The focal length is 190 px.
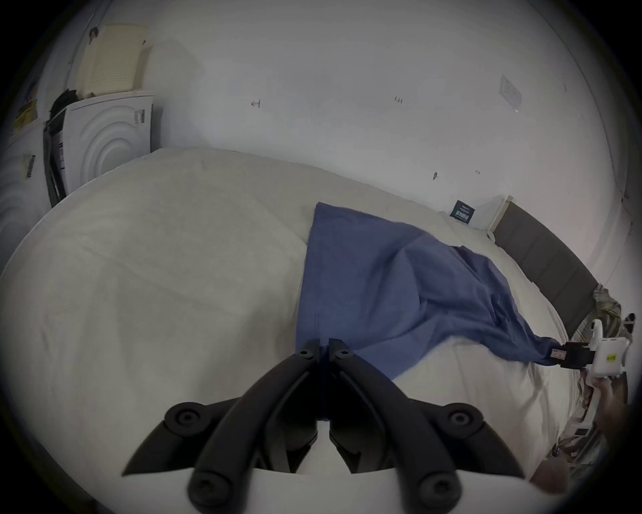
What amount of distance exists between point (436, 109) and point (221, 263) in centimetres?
109.6

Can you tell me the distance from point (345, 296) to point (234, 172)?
1.602 ft

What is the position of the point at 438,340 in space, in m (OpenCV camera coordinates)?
(0.156, 0.111, 0.209)

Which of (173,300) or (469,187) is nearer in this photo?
(173,300)

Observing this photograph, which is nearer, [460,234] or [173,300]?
[173,300]

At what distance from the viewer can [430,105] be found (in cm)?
62.9

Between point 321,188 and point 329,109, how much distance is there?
1.619ft

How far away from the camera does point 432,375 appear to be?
179 mm

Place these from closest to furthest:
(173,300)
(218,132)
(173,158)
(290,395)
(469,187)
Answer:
(290,395) < (173,300) < (173,158) < (218,132) < (469,187)

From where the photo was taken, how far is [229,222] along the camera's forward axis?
0.293 metres

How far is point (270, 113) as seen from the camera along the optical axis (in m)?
0.715

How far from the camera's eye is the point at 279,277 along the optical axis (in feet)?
0.771

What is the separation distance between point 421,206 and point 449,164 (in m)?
0.324

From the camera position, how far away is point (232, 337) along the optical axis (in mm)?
162

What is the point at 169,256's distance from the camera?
8.05 inches

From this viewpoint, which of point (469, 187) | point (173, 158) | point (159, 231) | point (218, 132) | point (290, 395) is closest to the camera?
point (290, 395)

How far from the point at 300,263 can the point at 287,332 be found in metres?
0.107

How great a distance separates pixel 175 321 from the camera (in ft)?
0.490

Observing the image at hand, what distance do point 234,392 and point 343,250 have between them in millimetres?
231

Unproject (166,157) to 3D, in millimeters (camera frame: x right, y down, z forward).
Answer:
(-604, -391, 512)

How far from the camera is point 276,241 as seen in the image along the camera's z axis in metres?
0.288

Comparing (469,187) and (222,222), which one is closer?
(222,222)

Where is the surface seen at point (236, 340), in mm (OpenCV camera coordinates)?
(-82, 80, 160)
